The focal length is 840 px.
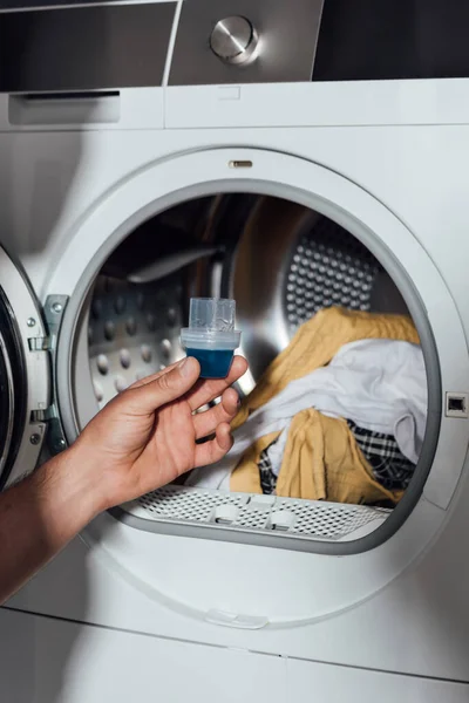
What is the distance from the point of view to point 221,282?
4.68 feet

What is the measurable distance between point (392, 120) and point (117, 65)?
1.16 feet

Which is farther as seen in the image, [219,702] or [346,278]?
[346,278]

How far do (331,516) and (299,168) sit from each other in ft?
1.43

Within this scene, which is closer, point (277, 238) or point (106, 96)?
point (106, 96)

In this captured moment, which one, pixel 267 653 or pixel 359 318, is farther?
pixel 359 318

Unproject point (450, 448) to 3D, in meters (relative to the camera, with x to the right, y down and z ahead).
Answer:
(0.24, 0.11, 0.92)

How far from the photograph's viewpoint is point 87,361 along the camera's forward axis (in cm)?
116

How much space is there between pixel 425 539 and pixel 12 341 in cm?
56

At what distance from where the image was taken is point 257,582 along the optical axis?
40.5 inches

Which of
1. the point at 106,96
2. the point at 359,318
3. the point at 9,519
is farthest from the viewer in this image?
the point at 359,318

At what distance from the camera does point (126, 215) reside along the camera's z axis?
3.42ft

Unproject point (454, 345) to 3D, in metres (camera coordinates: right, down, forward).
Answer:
(0.24, -0.01, 0.91)

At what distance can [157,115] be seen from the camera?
1017 mm

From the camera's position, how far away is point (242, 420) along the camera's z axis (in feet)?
4.15

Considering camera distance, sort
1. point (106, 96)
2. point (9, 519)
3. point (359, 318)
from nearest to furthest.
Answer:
point (9, 519) → point (106, 96) → point (359, 318)

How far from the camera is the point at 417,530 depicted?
937 millimetres

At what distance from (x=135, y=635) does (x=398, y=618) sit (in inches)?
13.2

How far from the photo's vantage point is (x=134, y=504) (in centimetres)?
109

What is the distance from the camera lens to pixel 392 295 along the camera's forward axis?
4.45 ft

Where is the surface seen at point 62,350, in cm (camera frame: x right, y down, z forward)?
(-22, 0, 107)

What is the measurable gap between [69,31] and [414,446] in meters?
0.72

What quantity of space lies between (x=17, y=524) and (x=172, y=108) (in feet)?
1.69
